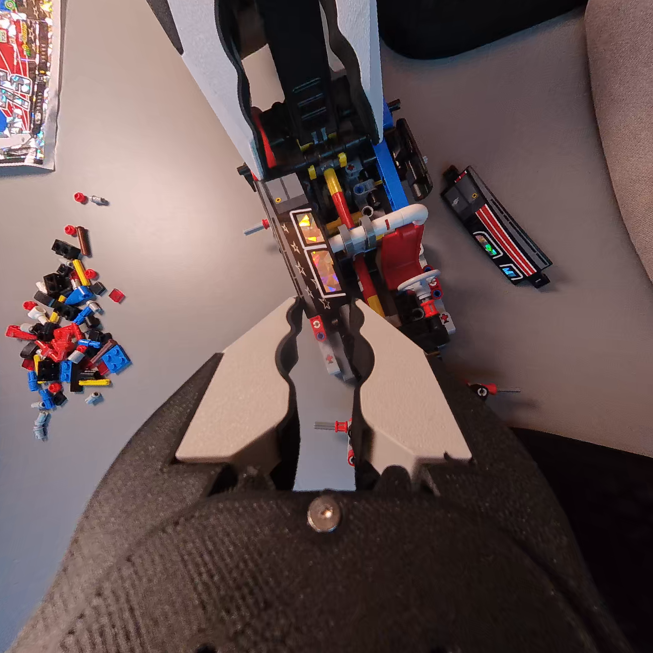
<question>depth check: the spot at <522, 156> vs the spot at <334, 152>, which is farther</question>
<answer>The spot at <522, 156></answer>
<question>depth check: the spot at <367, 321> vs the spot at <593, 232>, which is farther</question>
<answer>The spot at <593, 232></answer>
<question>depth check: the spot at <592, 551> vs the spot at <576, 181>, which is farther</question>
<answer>The spot at <576, 181></answer>
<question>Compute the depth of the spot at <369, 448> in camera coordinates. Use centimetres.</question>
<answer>7.2 cm</answer>
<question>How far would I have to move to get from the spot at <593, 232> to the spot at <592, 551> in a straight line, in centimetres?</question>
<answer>19.8 cm</answer>
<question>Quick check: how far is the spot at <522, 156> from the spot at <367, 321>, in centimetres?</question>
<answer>19.0 cm</answer>
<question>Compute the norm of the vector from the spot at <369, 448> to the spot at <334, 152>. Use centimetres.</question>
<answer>15.4 cm</answer>
